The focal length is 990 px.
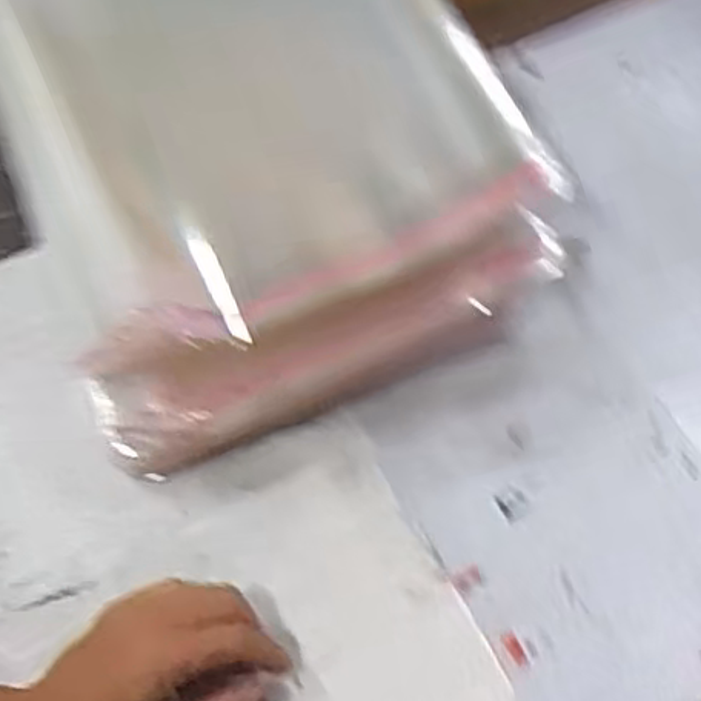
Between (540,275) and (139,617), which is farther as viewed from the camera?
(540,275)

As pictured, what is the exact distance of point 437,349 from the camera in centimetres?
61.2

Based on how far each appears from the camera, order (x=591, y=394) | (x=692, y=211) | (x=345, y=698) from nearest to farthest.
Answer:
(x=345, y=698) < (x=591, y=394) < (x=692, y=211)

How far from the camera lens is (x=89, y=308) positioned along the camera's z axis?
2.109ft

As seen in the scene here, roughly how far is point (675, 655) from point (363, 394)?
237 mm

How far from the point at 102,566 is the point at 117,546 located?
0.54 inches

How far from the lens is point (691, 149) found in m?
0.68

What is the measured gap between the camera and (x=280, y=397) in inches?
23.57

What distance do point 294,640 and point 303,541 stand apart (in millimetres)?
57

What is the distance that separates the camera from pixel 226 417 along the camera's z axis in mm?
580

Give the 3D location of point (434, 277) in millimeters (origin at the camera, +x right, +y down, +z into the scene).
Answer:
(50, -43, 586)

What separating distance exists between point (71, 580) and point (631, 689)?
319 mm

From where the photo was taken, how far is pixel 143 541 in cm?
59.1

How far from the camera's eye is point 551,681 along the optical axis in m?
0.52

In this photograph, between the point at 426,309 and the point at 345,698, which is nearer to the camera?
the point at 345,698

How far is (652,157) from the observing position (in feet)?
2.25

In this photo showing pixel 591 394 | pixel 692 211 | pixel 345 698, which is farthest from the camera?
pixel 692 211

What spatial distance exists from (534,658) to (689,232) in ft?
1.01

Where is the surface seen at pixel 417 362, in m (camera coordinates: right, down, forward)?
(0.042, 0.007, 0.612)

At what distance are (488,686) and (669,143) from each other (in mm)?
397

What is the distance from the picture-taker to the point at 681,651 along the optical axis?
516mm

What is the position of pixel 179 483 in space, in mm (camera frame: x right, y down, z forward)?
(-100, 79, 606)

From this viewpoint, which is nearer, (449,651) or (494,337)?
(449,651)
